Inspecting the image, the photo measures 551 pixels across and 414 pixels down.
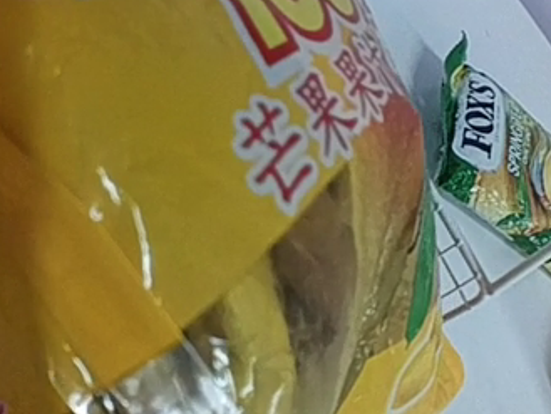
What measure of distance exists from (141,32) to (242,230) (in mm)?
26

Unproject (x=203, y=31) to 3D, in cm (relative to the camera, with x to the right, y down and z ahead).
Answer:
(-0.9, -2.1, 6.6)

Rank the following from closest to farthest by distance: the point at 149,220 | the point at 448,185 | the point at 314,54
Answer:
the point at 149,220 → the point at 314,54 → the point at 448,185

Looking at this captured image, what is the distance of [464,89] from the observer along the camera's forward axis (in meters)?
0.366

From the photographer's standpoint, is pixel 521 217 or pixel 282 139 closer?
pixel 282 139

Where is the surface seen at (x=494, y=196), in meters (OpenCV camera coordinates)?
(0.127, -0.004, 0.315)

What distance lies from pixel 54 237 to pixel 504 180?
1.022 feet

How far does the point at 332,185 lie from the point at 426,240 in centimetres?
3.8

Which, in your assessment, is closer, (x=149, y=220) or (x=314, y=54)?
(x=149, y=220)

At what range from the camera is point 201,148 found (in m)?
0.064

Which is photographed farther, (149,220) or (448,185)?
(448,185)

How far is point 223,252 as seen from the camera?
0.214ft

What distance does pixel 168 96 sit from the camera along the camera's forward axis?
0.201ft

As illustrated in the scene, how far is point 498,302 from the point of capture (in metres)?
0.303

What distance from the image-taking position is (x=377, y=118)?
0.090m

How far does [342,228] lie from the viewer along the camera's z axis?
0.081m

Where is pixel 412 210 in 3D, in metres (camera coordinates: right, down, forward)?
(0.025, 0.001, 0.103)

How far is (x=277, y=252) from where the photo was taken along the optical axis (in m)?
0.071

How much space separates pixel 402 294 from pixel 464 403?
7.19 inches

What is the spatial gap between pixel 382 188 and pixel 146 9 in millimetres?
48

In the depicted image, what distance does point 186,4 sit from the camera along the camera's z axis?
6.6 centimetres

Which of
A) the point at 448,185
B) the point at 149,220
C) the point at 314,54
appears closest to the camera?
the point at 149,220

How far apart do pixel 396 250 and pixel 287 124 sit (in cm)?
3.7
